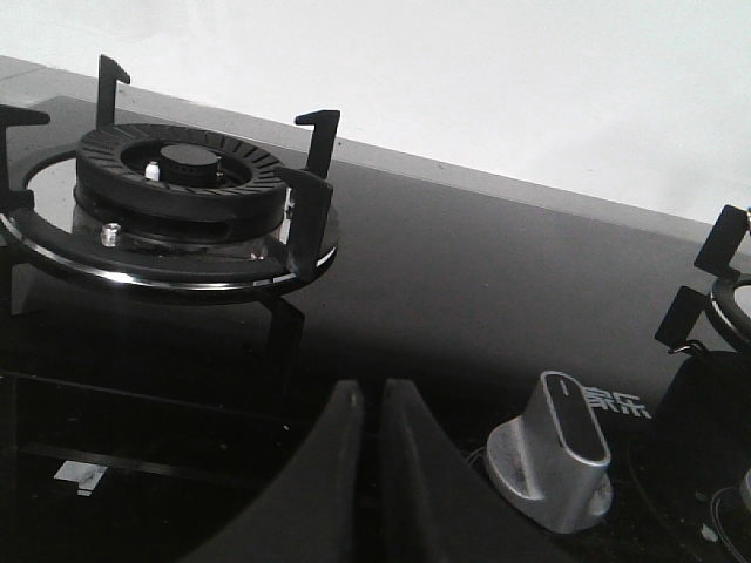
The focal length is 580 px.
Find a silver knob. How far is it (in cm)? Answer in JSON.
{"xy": [557, 452], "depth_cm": 17.0}
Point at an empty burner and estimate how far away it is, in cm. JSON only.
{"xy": [177, 199], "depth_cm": 27.7}
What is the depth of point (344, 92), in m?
0.57
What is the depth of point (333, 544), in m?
0.06
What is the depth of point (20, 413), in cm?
18.5
